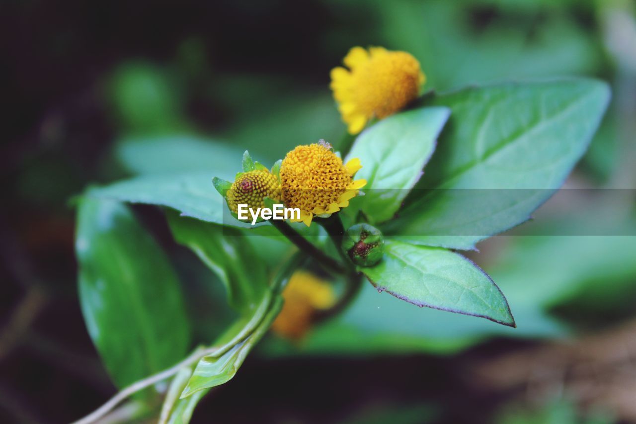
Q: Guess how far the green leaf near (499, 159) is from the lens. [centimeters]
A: 8.5 cm.
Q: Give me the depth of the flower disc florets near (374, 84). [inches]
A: 3.3 in.
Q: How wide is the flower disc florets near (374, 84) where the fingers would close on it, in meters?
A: 0.010 m.
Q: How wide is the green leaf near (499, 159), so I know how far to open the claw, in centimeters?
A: 1.6 cm.
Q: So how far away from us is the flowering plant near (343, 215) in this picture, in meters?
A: 0.080 m.
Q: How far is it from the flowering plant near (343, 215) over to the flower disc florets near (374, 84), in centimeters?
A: 1.6 cm.
